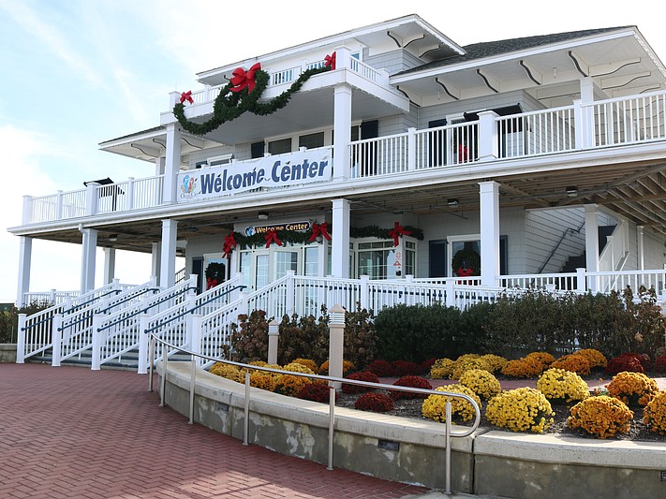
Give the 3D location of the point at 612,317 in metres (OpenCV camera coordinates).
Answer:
(4.64, 1.14, 11.29)

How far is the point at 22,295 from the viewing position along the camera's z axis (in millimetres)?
27165

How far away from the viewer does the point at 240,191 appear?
2059 cm

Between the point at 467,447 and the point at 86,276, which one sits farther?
the point at 86,276

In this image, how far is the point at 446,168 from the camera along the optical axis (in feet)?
54.1

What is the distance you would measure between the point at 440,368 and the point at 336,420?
15.1 feet

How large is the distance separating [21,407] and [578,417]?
770 centimetres

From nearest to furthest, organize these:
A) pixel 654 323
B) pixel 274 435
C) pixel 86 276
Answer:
pixel 274 435, pixel 654 323, pixel 86 276

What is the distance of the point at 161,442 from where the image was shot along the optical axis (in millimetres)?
7908

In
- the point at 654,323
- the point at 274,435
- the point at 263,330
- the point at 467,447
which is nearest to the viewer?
the point at 467,447

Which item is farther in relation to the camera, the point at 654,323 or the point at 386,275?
the point at 386,275

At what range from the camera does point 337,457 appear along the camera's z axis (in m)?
6.92

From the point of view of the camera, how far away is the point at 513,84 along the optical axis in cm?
1932

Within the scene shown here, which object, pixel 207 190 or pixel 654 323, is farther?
pixel 207 190

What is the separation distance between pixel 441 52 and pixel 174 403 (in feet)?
52.9

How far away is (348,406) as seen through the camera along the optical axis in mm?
8443

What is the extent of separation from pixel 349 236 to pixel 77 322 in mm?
7976

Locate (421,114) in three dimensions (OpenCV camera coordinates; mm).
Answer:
(2796, -4237, 21399)

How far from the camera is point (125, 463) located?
6820mm

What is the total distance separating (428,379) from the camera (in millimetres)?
11166

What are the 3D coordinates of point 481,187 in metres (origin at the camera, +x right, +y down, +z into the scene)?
(3.55, -1.47, 16.20)

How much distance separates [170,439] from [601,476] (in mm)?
4819

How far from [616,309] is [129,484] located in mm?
8435
